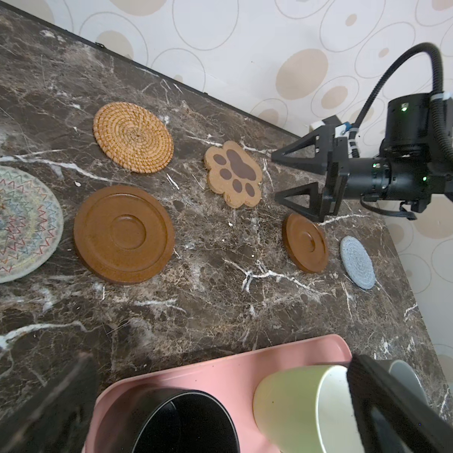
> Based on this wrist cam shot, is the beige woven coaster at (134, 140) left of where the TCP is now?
Yes.
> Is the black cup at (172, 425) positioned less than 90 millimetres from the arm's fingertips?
No.
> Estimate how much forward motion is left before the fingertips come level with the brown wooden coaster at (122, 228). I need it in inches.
7.7 inches.
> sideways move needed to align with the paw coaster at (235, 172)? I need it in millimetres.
25 millimetres to the right.
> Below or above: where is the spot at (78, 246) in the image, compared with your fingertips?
Above.
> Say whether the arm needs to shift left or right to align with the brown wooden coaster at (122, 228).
Left.
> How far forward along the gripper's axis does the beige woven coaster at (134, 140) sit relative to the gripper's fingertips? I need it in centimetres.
29.6 centimetres.
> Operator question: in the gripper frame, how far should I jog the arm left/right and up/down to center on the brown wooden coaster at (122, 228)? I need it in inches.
4.4 inches to the left / 1.7 inches down.
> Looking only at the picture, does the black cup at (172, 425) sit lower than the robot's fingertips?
Yes.
